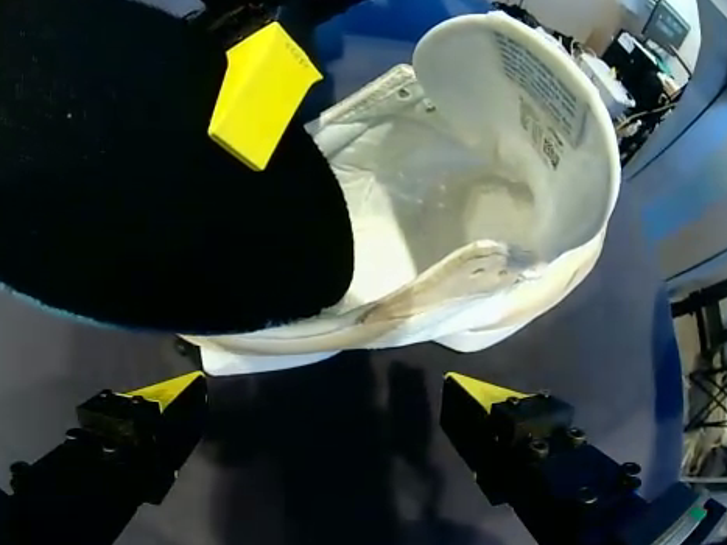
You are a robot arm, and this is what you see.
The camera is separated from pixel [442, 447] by 0.178 m.
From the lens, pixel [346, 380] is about 0.183 m away.
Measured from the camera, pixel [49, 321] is 0.155 m away.
